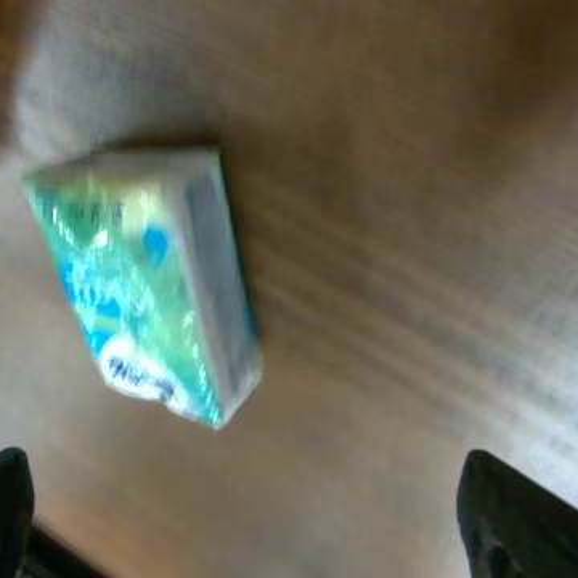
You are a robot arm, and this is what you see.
### How much must you move, and which ways, to put your fingers on the packet at 132,211?
A. left by 24 millimeters / down by 38 millimeters / forward by 43 millimeters B. left by 24 millimeters / up by 38 millimeters / forward by 43 millimeters C. right by 24 millimeters / up by 38 millimeters / forward by 43 millimeters D. right by 24 millimeters / down by 38 millimeters / forward by 43 millimeters
B.

